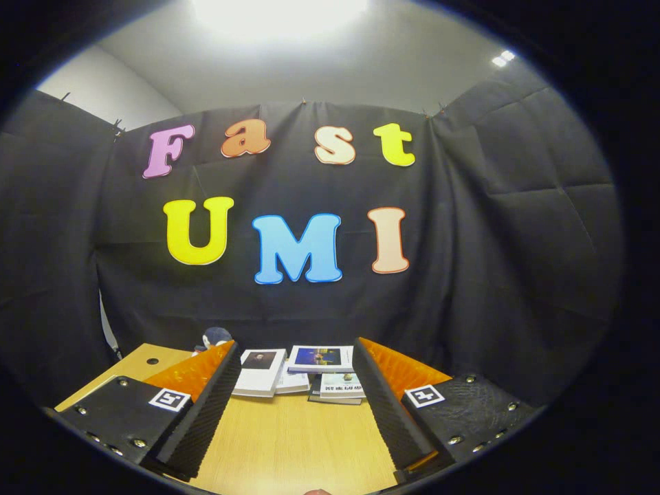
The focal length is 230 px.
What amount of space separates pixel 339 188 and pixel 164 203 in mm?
781

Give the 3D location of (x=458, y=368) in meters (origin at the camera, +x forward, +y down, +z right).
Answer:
(0.748, 0.600, 0.607)

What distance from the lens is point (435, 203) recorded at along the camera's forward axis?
0.944 metres

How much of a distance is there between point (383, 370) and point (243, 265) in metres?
0.851

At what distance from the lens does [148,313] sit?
0.775m

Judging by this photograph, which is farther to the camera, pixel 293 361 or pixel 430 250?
pixel 430 250

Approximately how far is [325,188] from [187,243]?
0.644 metres

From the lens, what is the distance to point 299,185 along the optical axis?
890 millimetres

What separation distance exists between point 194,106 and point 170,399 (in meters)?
2.537

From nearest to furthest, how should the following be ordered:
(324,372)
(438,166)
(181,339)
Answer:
(324,372), (181,339), (438,166)

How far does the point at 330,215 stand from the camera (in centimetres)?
91.0

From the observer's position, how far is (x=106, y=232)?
0.716 m

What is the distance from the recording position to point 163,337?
785 mm

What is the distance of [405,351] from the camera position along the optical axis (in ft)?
3.040

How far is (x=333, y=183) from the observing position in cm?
90.8

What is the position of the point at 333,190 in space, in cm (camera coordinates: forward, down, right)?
(90.8, -27.2, 2.1)

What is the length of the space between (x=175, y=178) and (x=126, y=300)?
746 mm

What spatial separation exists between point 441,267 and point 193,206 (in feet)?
3.662

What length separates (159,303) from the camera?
31.16 inches

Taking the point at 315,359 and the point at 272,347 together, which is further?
the point at 272,347

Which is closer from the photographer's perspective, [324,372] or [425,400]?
[425,400]

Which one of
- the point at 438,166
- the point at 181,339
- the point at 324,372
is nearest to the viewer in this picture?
the point at 324,372

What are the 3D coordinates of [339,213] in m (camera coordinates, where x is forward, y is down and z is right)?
(0.914, -0.159, 0.040)
